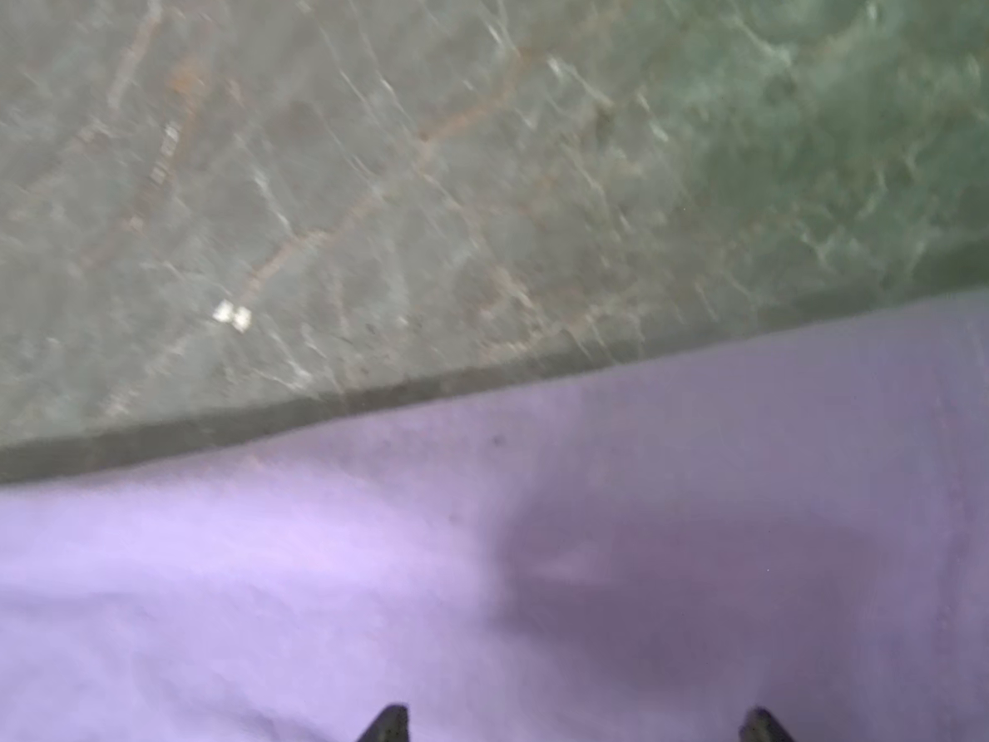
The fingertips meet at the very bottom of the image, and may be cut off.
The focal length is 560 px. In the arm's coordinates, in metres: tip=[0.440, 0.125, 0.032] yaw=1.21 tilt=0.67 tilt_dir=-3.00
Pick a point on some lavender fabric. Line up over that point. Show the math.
Lavender fabric: pixel (824, 521)
Where the gripper would land: (605, 691)
Error right in the image ≈ 0.042 m
Error up in the image ≈ 0.033 m
Image right, in the arm's axes = (cos(yaw), sin(yaw)) = (cos(1.21), sin(1.21)) = (0.353, 0.936)
Image up, in the arm's axes = (-sin(yaw), cos(yaw)) = (-0.936, 0.353)
Move = error right * image right + error up * image up = 0.042 * (0.353, 0.936) + 0.033 * (-0.936, 0.353) = (-0.016, 0.051) m
New position = tip + move = (0.440, 0.125) + (-0.016, 0.051) = (0.424, 0.176) m
Length of the move = sqrt((-0.016)^2 + 0.051^2) = 0.053 m
Lined up already (within 0.02 m)? 0.053 >= 0.02, so no
